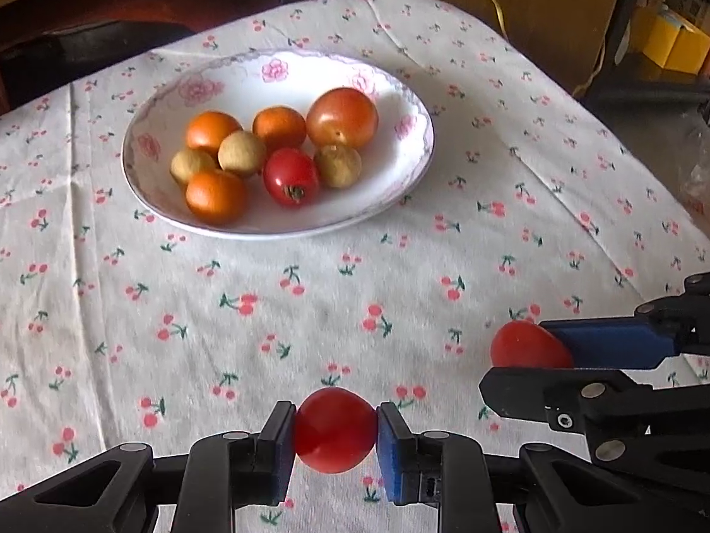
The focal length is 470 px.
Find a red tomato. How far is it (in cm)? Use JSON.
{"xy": [334, 422], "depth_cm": 14.5}
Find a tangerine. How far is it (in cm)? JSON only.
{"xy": [215, 194], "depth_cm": 22.4}
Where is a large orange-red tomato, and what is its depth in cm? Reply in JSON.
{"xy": [341, 117], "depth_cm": 25.2}
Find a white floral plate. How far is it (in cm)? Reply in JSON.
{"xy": [240, 86], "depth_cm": 30.5}
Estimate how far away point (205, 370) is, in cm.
20.9
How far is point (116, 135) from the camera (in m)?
0.302
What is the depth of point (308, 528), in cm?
17.4
